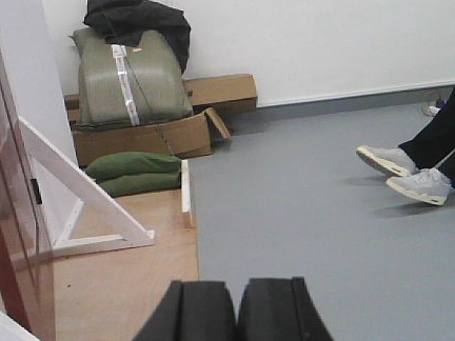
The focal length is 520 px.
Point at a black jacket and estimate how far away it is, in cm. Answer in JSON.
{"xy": [138, 17], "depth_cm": 294.8}
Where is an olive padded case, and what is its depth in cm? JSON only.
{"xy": [133, 74], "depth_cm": 287.8}
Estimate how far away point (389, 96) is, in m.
3.621
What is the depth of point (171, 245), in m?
2.065
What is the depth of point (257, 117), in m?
3.600
